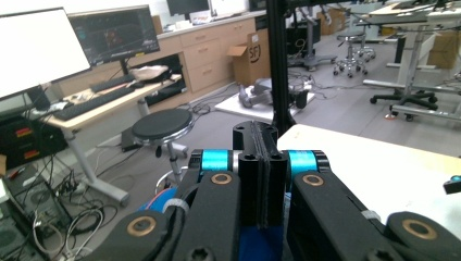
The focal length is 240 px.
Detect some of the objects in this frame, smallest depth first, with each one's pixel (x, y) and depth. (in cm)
quadruped robot: [252, 200]; 10.6 cm
wooden desk: [388, 178]; 53.3 cm
black round stool: [158, 128]; 111.5 cm
wooden desk: [70, 128]; 112.0 cm
black keyboard: [67, 113]; 123.7 cm
computer monitor: [40, 48]; 124.8 cm
computer monitor: [109, 35]; 156.6 cm
black metal post: [283, 120]; 156.7 cm
black keyboard: [125, 78]; 166.7 cm
black office chair: [400, 96]; 207.3 cm
cardboard box: [157, 23]; 244.7 cm
cardboard box: [445, 52]; 261.3 cm
wooden drawer cabinet: [199, 54]; 289.1 cm
cardboard box: [250, 59]; 292.6 cm
silver metal stool: [349, 62]; 310.2 cm
silver metal stool: [366, 53]; 342.1 cm

